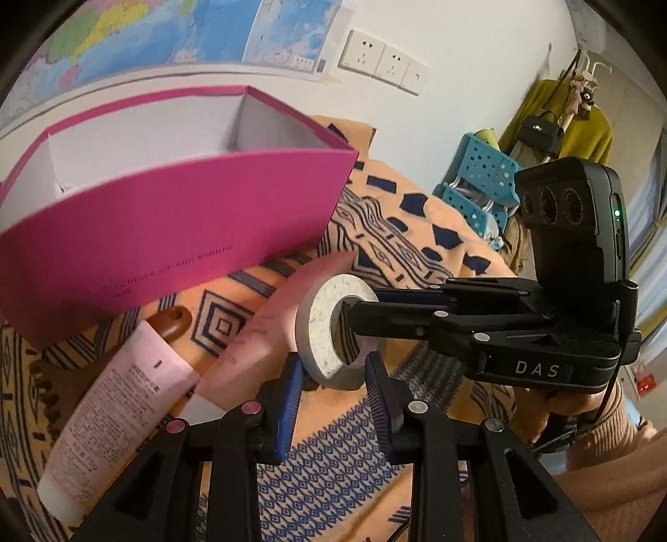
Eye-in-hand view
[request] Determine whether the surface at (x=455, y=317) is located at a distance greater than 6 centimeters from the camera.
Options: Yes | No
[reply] Yes
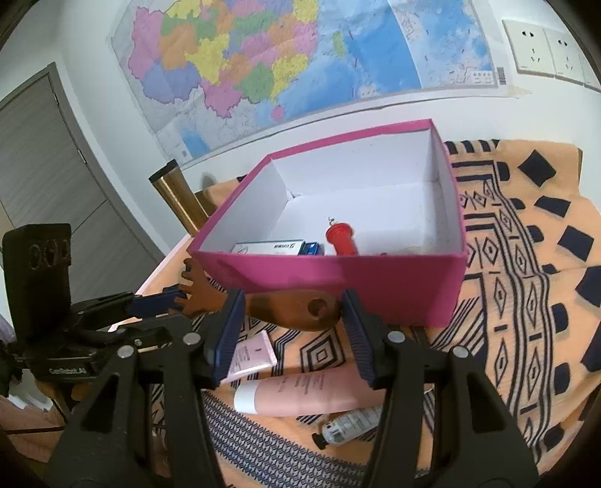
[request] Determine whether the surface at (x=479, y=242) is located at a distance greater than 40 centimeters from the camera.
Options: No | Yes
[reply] No
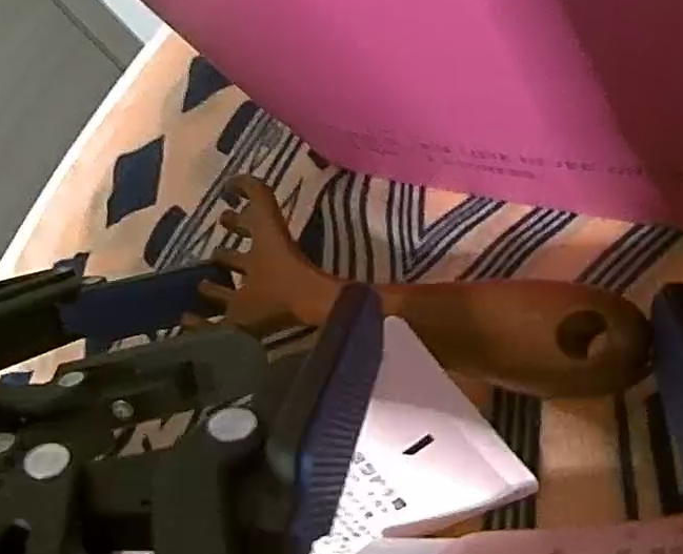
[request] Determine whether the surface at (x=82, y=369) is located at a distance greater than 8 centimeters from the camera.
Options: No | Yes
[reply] Yes
